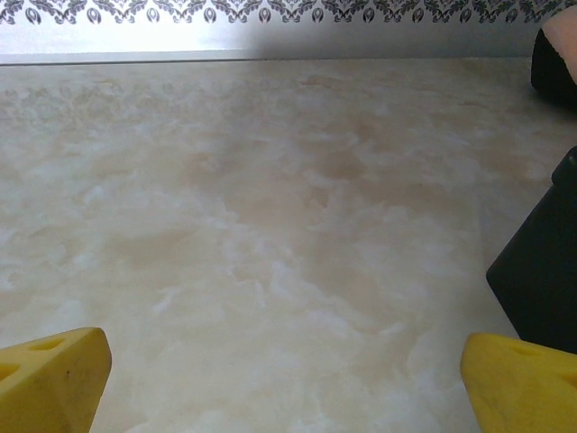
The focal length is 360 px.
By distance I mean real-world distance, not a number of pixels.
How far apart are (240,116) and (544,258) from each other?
249 millimetres

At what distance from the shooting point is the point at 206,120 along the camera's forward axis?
1.025 ft

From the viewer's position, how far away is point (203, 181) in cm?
25.5

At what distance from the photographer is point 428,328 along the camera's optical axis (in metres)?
0.18

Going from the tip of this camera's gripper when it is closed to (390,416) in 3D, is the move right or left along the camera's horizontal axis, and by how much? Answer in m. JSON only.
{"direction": "right", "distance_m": 0.046}

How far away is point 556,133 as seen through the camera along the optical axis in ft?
1.04

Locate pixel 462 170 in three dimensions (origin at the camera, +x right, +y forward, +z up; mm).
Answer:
(140, 273, 38)

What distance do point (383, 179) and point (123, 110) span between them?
23.7 centimetres

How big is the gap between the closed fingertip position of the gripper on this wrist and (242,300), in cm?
9.7

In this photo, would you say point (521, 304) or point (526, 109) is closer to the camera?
point (521, 304)

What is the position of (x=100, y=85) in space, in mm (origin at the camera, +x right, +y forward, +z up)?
(-182, 352, 134)

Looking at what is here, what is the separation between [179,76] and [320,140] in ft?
0.59

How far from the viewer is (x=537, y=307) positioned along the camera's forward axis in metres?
0.17

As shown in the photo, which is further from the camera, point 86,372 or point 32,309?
point 32,309

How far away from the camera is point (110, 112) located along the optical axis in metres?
0.32

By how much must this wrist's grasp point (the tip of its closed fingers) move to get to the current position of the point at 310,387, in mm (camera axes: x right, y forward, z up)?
(12, 65, -41)

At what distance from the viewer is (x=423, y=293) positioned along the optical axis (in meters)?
0.20

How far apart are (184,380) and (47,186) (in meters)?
0.18

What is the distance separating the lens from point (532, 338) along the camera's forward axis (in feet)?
0.56

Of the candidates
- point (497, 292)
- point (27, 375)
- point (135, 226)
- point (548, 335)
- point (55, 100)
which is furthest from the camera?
point (55, 100)

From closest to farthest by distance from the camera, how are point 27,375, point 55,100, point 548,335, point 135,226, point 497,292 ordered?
1. point 27,375
2. point 548,335
3. point 497,292
4. point 135,226
5. point 55,100

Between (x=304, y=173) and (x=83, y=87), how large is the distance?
247 mm

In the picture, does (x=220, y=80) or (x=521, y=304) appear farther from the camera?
(x=220, y=80)

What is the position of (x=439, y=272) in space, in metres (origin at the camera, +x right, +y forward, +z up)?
(0.091, 0.205, -0.031)

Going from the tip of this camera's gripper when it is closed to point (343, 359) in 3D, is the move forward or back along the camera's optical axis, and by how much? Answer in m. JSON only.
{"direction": "forward", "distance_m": 0.074}

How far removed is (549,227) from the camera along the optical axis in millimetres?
155

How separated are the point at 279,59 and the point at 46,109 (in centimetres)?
24.9
